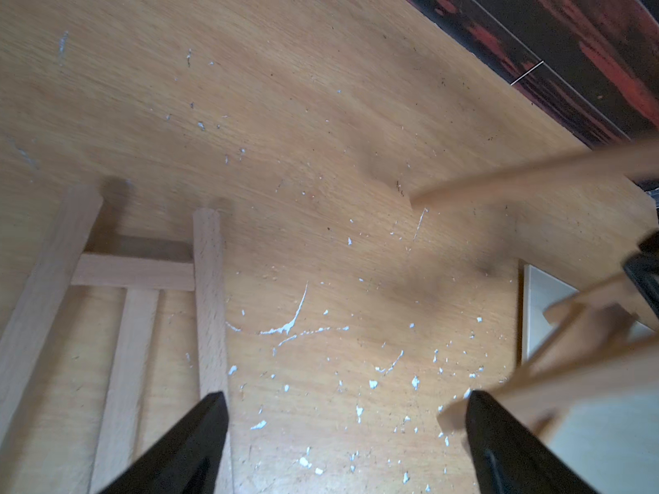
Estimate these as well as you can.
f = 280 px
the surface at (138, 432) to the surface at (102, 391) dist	0.035m
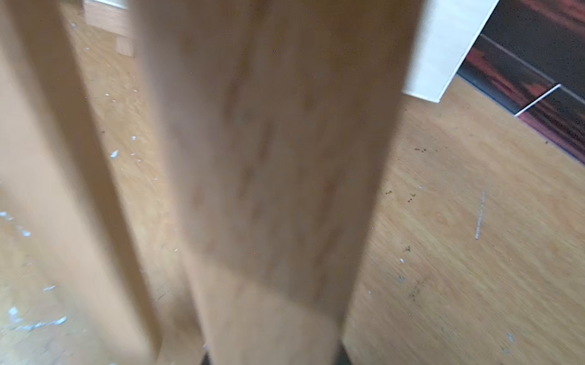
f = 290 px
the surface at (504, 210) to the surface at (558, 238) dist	0.052m
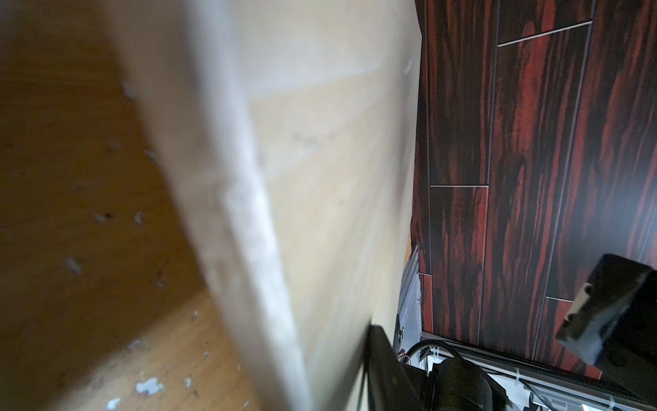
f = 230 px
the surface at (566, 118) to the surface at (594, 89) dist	0.044m
